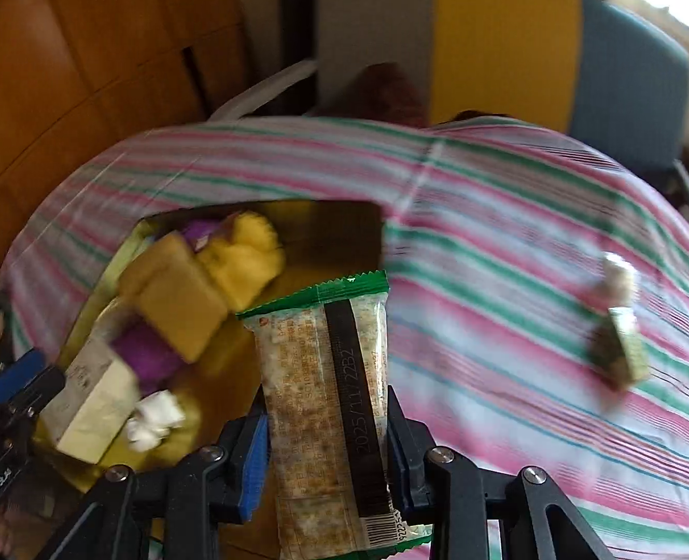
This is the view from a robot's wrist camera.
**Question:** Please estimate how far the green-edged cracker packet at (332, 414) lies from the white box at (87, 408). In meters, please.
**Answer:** 0.212 meters

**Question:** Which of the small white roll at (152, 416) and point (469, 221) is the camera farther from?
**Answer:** point (469, 221)

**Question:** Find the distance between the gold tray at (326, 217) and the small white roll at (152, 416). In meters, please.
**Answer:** 0.224 meters

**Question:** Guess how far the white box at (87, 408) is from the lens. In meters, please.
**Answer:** 0.170 meters

